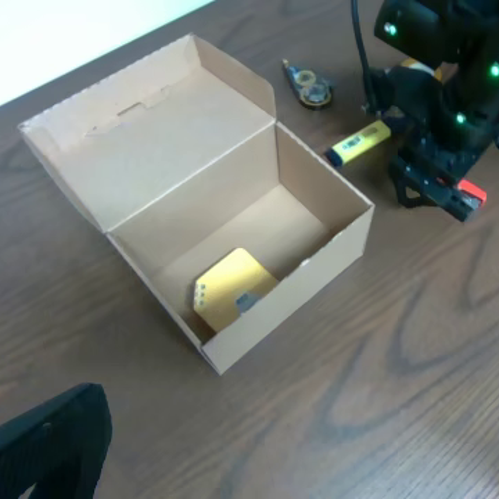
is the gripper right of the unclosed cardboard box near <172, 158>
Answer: yes
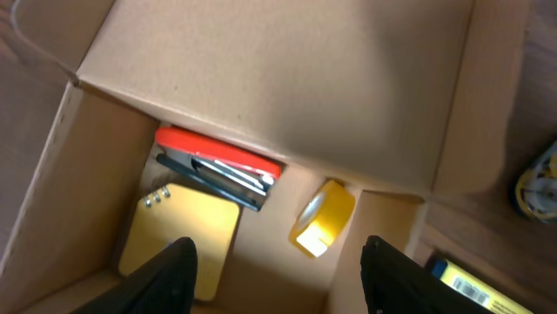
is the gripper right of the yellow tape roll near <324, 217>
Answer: no
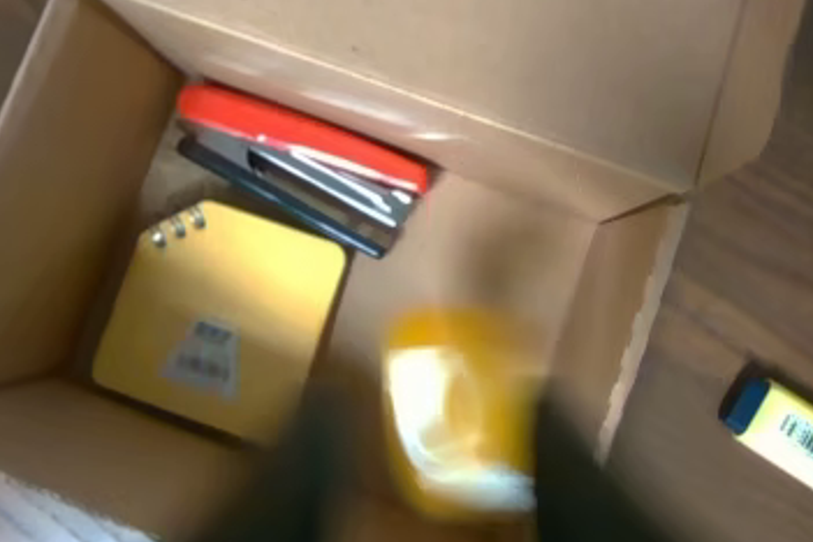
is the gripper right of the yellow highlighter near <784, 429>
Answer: no
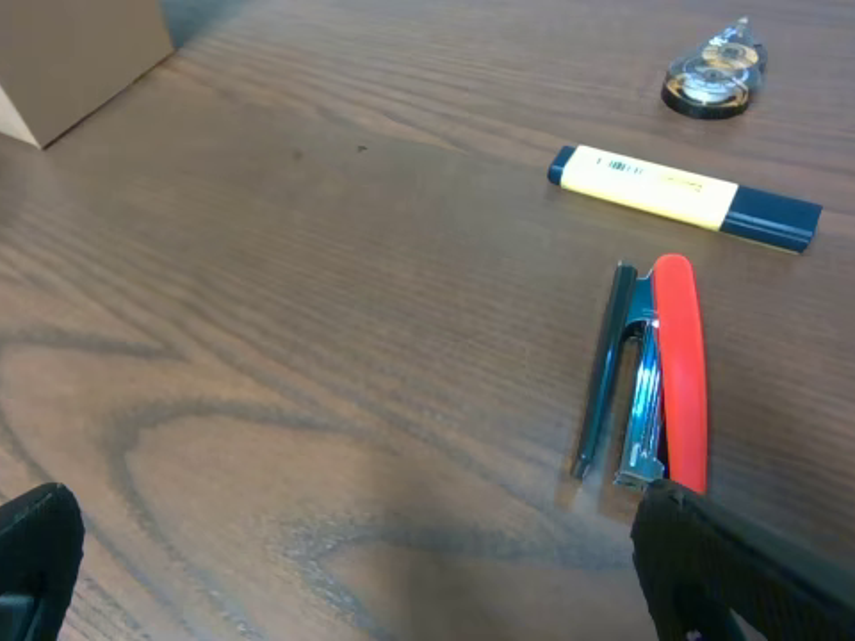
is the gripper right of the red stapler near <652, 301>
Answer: no
